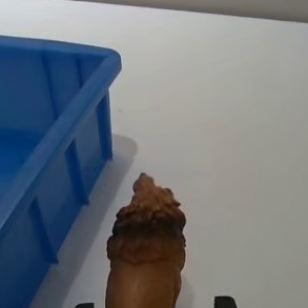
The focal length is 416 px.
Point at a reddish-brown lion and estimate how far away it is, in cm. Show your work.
Pixel: (145, 262)
Edges: (106, 287), (179, 295)
Span in the image = √((179 − 106)² + (295 − 287)²) = 73 px
Actual span ≈ 3.1 cm
Distance = focal length × actual span / span in the image = 416 × 3.1 / 73 = 17.7 cm
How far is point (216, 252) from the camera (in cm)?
24.0
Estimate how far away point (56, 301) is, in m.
0.218
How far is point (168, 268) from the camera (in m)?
0.169
